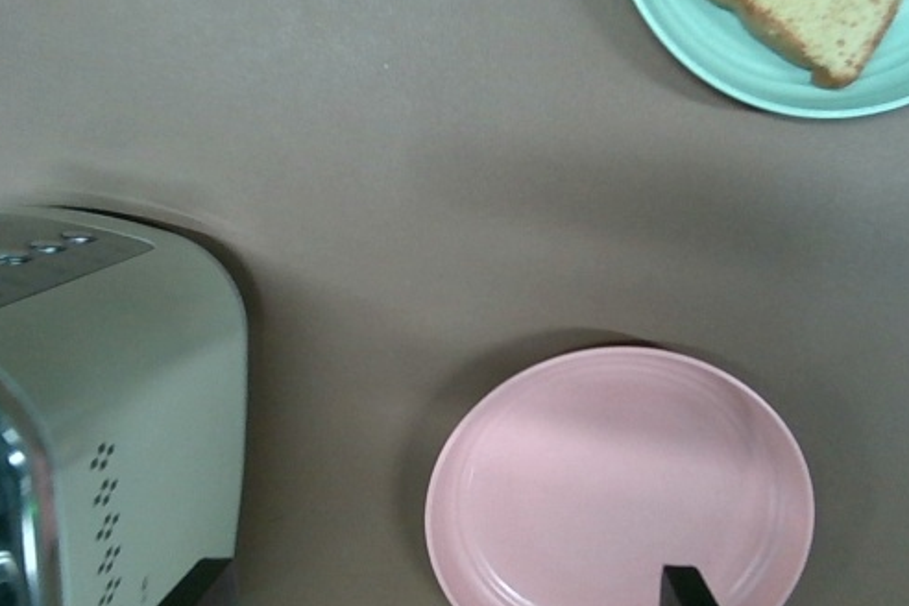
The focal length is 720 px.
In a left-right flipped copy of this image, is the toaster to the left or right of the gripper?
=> Right.
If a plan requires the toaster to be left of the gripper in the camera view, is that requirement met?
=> Yes.
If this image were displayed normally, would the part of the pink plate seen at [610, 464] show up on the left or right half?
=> Right.
